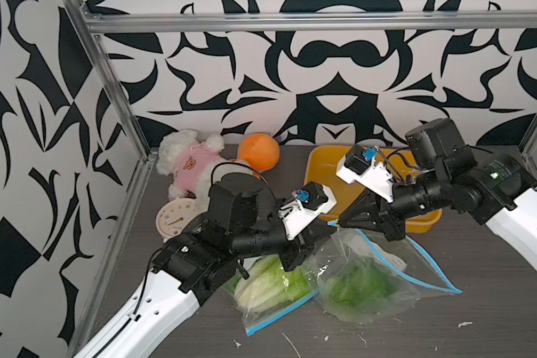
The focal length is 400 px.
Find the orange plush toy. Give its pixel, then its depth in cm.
(260, 151), 112.2 cm
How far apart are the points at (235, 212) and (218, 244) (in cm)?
5.3
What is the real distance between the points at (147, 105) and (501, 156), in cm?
97.0
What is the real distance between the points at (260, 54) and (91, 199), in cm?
55.6
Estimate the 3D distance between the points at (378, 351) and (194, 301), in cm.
50.7
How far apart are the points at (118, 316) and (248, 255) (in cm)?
18.4
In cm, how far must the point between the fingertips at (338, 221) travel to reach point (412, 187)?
14.1
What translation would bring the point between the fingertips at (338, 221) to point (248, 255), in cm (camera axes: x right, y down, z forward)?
-13.4, 4.2, -8.2
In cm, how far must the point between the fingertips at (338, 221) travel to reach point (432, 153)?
19.4
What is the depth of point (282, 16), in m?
0.952
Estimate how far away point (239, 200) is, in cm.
51.9
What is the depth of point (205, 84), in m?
1.102
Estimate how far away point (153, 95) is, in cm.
111.3
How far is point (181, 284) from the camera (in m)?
0.479
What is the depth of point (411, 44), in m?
1.029
